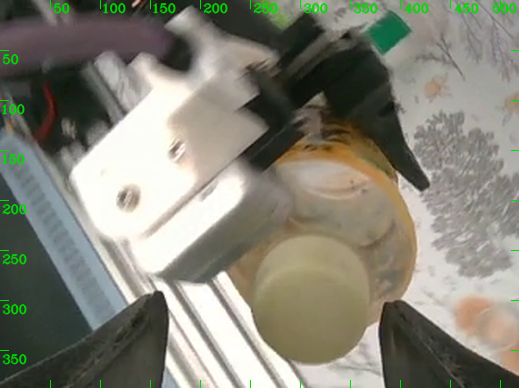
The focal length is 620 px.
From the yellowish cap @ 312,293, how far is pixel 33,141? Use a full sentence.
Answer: The real-world distance between the yellowish cap @ 312,293 and pixel 33,141 is approximately 19.7 inches.
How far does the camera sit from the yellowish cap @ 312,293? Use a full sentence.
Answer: Looking through the camera, the yellowish cap @ 312,293 is about 5.9 inches away.
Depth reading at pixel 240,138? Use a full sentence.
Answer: In camera coordinates, pixel 240,138 has a depth of 5.8 inches.
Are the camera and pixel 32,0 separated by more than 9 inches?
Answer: yes
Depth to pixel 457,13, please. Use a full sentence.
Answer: Seen from the camera, pixel 457,13 lies at a depth of 19.4 inches.
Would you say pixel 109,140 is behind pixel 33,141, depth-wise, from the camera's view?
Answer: no
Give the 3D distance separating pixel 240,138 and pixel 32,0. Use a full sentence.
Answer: The actual distance between pixel 240,138 and pixel 32,0 is close to 17.9 inches.
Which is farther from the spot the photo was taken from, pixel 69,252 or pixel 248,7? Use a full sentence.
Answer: Of pixel 69,252 and pixel 248,7, the camera is farther from pixel 69,252.
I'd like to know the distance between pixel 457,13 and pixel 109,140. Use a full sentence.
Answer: Taking depth into account, pixel 457,13 and pixel 109,140 are 15.7 inches apart.
